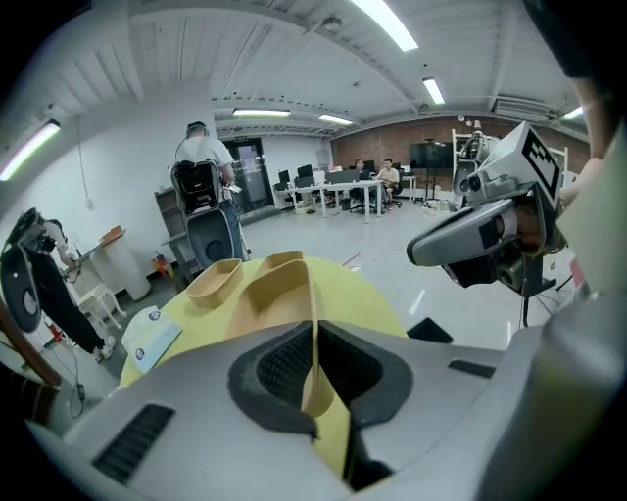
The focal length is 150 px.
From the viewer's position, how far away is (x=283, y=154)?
14.589ft

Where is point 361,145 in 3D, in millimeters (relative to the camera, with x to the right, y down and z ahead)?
(1639, -3680, 4385)

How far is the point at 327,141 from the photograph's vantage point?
5.25 m

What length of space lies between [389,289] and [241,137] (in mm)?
4623

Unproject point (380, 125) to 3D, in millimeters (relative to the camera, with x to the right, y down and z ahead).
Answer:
(2087, -3925, 3578)

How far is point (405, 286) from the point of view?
1.16 m

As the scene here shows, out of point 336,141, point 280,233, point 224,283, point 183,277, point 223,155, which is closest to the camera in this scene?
point 224,283

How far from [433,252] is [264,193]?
5.18m

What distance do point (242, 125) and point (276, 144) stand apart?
1.51 m

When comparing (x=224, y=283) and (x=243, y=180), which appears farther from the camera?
(x=243, y=180)

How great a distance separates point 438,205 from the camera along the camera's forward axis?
2.55 metres

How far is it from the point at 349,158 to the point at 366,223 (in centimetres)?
372.4

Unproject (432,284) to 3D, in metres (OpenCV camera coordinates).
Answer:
(1.061, 0.302, 1.100)

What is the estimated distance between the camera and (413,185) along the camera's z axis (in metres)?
3.71

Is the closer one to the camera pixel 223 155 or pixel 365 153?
pixel 223 155

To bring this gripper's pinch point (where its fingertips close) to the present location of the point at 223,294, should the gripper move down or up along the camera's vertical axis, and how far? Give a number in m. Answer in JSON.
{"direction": "down", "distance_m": 0.048}

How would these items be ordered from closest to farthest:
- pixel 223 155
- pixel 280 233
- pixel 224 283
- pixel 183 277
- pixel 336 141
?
pixel 224 283 → pixel 223 155 → pixel 183 277 → pixel 280 233 → pixel 336 141

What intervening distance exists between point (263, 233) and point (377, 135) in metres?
4.67

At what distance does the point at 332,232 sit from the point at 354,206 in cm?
167.4

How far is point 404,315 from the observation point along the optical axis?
91.5 cm

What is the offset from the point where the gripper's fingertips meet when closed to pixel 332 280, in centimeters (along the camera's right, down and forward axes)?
(3.5, 1.5, 22.4)

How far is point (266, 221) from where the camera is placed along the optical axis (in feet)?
13.43

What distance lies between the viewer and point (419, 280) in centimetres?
118.2

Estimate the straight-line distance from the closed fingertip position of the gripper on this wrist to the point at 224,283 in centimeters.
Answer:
29.3

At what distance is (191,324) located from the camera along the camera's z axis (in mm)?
248

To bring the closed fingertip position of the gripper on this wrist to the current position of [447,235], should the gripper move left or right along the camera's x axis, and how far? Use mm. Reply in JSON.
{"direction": "right", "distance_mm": 97}

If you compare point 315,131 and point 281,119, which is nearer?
point 281,119
